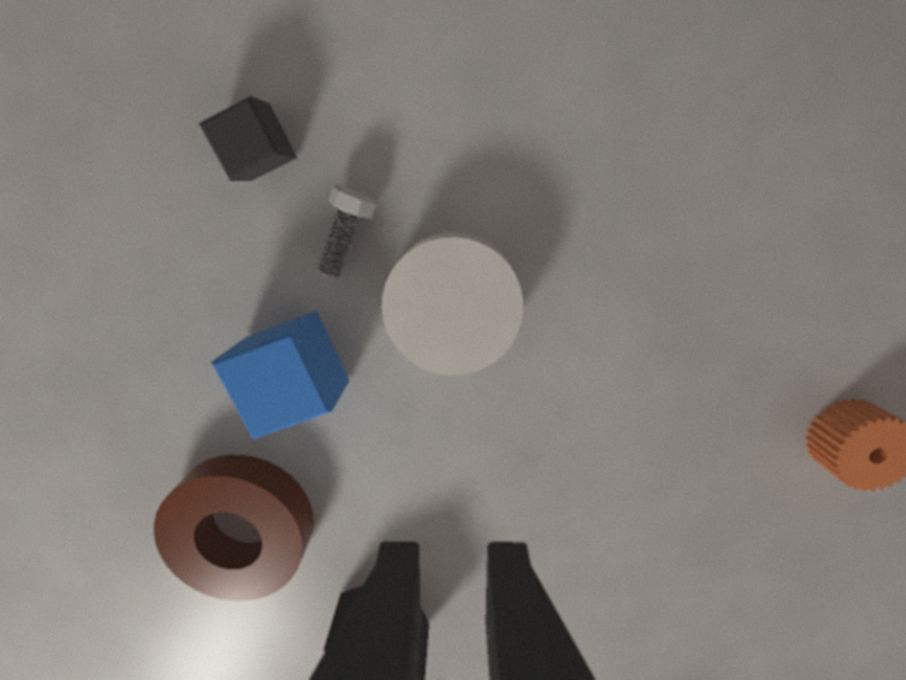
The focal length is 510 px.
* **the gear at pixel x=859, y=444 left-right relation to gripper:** Right.
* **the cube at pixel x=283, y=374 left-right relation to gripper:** Left.
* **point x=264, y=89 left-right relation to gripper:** Left.
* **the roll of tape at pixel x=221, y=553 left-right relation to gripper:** Left.
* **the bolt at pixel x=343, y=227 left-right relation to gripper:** Left.
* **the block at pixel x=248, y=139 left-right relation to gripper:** Left.
